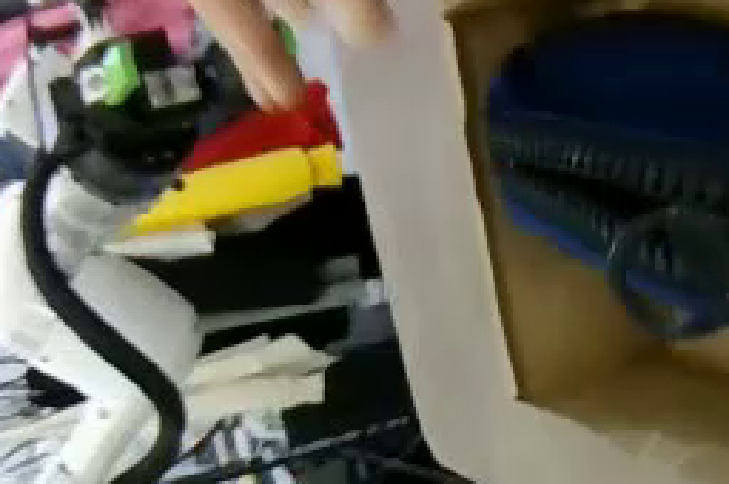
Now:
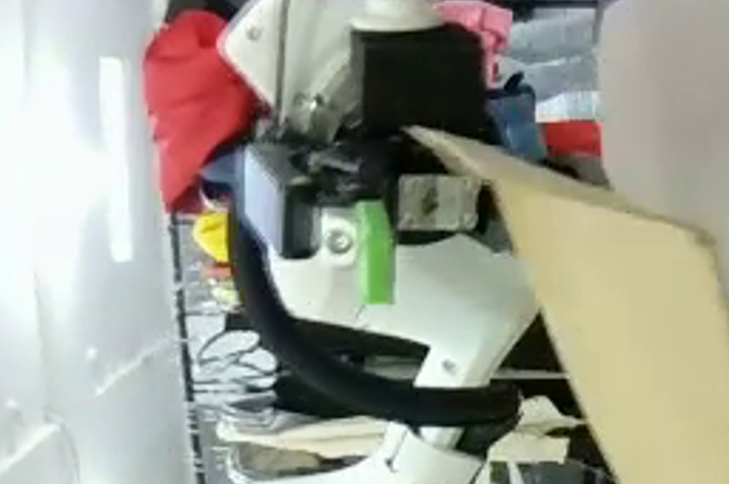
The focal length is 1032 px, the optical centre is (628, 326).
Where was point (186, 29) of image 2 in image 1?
out of view
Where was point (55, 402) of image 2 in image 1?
out of view
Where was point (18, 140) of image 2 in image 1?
out of view
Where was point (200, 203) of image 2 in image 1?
out of view
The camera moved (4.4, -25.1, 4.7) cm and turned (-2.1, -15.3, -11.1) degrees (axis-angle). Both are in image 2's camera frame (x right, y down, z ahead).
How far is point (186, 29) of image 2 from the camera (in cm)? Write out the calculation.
Match in image 1: out of view, so can't triangulate
Depth by eye ≈ 173.2 cm
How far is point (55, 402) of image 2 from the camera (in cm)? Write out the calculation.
Match in image 1: out of view, so can't triangulate
Depth by eye ≈ 383.9 cm
